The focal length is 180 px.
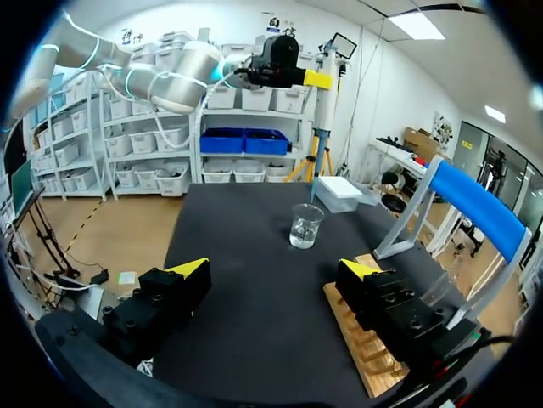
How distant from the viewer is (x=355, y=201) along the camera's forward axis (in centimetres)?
52.5

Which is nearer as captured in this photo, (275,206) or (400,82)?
(275,206)

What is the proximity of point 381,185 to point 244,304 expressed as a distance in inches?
94.36

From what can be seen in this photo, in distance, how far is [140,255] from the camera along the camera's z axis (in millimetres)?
1060

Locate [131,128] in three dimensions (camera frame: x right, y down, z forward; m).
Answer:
(-1.869, -0.908, 1.645)

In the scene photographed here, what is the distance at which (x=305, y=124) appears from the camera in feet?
6.880

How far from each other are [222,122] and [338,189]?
75.56 inches

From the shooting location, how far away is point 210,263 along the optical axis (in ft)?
1.052

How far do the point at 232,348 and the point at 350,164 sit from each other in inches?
114.10

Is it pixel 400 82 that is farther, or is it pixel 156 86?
pixel 400 82

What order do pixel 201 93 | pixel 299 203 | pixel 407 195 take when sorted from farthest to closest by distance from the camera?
pixel 407 195
pixel 299 203
pixel 201 93

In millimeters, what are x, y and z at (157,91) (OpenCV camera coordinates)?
(-245, -222, 262)

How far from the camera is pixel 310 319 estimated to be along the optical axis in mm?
242

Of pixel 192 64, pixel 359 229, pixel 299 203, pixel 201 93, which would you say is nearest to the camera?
pixel 192 64

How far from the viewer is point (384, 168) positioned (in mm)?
2741

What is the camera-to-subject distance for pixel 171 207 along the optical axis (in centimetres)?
163.3

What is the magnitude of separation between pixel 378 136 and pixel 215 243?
3050mm

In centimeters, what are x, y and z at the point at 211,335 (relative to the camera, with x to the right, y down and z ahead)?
(-9.5, 20.5, 19.8)

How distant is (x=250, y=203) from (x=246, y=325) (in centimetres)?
35.2

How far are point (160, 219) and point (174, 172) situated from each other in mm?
565

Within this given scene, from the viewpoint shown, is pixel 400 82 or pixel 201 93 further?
pixel 400 82

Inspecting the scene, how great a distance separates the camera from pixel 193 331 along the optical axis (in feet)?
0.641

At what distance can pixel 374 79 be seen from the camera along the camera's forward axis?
198.5cm
